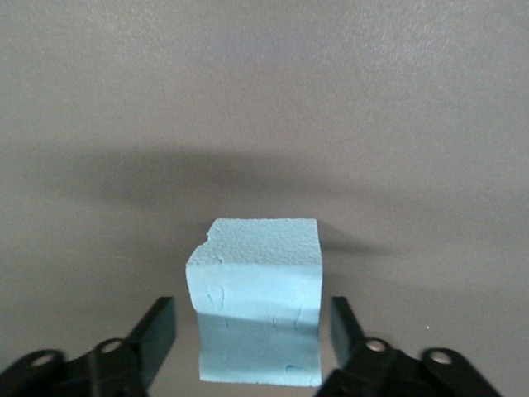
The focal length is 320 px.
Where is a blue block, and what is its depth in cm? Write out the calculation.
Location: (254, 276)
Endpoints: (193, 302), (320, 302)
Size in pixels = 320 − 193 = 127 px
Actual size ≈ 5.4 cm
Depth = focal length × actual size ÷ size in pixels = 320 × 5.4 ÷ 127 = 13.6 cm
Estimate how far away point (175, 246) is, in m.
0.20
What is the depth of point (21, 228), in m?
0.20
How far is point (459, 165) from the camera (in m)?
0.17
